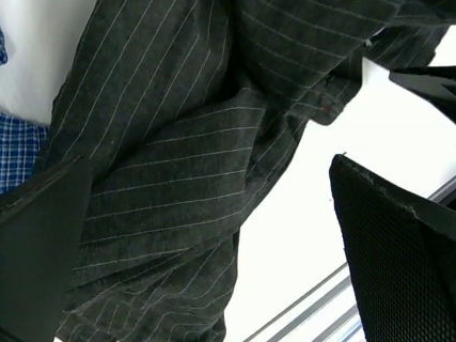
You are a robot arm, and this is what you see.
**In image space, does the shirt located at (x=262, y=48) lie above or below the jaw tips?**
Above.

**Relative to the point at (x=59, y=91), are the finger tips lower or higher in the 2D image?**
Lower.

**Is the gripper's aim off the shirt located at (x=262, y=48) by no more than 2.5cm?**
Nope.

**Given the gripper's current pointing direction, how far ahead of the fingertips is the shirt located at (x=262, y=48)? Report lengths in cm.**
10.7cm.

